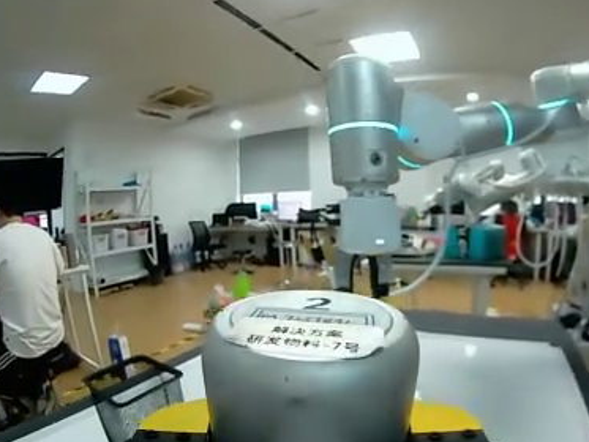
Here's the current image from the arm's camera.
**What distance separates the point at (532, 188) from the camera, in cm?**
The camera is 122cm from the point at (532, 188).

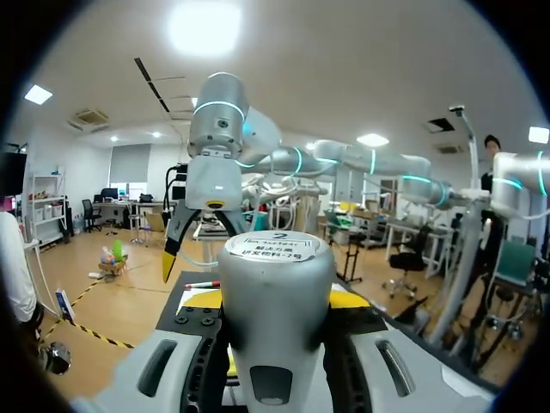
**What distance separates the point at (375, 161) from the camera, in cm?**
The camera is 62cm from the point at (375, 161).

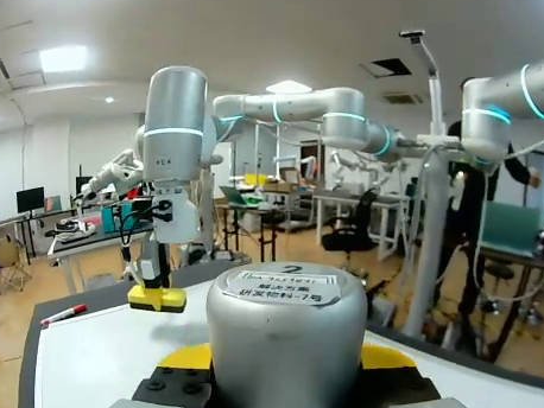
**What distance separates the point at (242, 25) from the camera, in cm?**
The camera is 216cm from the point at (242, 25).

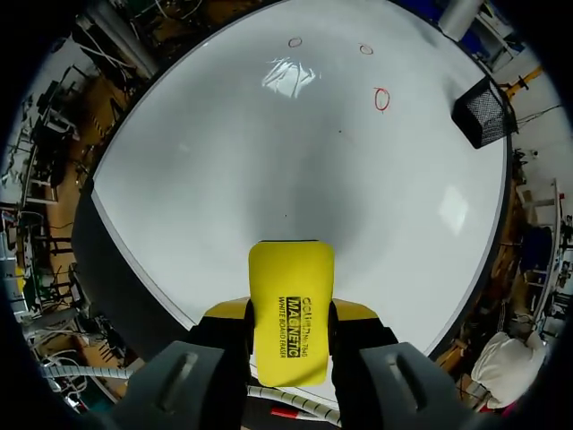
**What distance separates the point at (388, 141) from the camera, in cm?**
The camera is 18cm from the point at (388, 141).

